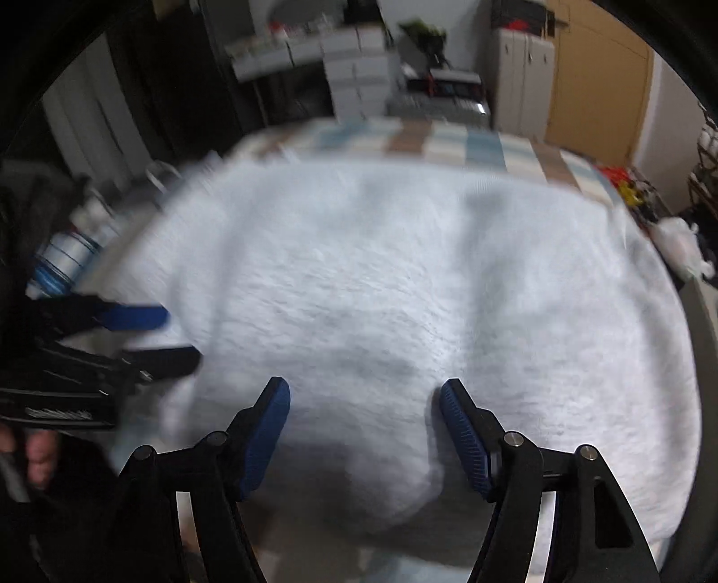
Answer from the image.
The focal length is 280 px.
the bed near (448, 139) camera depth - 377 millimeters
the spot at pixel (317, 332) depth - 141 millimeters
camera depth of the spot at pixel (336, 135) - 431 millimeters
more distant: the spot at pixel (374, 383) or the spot at pixel (330, 254) - the spot at pixel (330, 254)
proximity winner the spot at pixel (541, 403) vs the spot at pixel (285, 85) - the spot at pixel (541, 403)
real distance the spot at pixel (336, 135) to the bed near (448, 139) - 201 millimeters
the spot at pixel (414, 94) depth estimate - 923 millimeters
